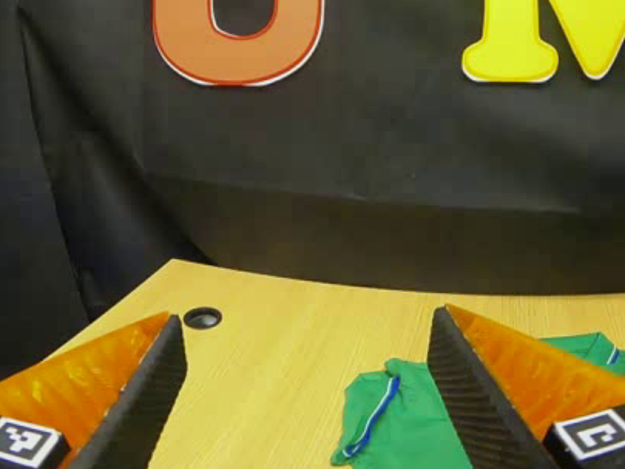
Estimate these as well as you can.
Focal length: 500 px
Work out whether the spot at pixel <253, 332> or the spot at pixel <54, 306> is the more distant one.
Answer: The spot at pixel <54, 306>.
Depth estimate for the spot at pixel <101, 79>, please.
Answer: 25.4 inches.
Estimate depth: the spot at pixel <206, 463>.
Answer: 16.6 inches.
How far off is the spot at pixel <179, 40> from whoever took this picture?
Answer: 23.5 inches.
